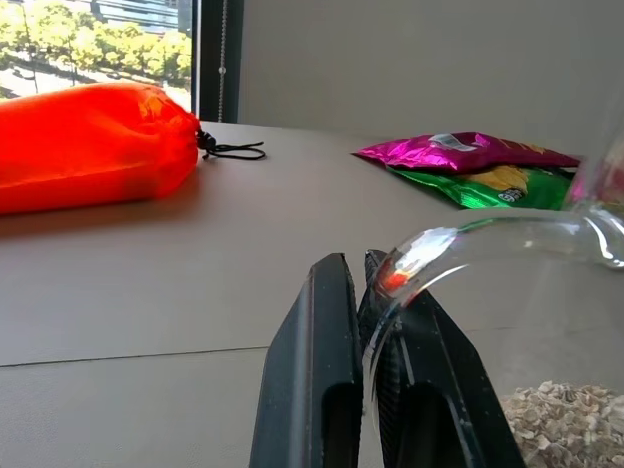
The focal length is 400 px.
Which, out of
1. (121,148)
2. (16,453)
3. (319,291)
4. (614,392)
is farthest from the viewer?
(121,148)

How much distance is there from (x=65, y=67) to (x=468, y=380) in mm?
1242

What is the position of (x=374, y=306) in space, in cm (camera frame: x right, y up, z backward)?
(1.2, -1.4, -7.4)

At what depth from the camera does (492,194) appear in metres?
0.340

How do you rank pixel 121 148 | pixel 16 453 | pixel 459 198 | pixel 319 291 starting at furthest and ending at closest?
pixel 459 198, pixel 121 148, pixel 16 453, pixel 319 291

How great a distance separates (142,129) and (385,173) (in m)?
0.244

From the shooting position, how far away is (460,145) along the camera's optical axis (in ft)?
1.275

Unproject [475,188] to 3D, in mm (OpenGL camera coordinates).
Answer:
(145, 40, -350)

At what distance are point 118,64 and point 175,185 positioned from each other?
953mm

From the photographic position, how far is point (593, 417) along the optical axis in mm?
125

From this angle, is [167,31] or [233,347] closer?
[233,347]

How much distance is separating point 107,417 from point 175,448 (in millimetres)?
24

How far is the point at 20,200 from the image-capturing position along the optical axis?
0.677ft

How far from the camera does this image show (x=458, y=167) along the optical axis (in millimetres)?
363

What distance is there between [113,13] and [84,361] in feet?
3.637

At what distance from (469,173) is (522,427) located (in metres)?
0.287

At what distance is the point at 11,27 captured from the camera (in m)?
0.962

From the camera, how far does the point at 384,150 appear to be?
44.5 cm

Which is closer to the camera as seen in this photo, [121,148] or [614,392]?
[614,392]

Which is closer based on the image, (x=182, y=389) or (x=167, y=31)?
(x=182, y=389)

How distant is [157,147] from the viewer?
0.249 meters

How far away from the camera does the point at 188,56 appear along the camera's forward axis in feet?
3.447

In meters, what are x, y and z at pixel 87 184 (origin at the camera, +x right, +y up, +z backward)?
(-0.126, 0.028, -0.223)
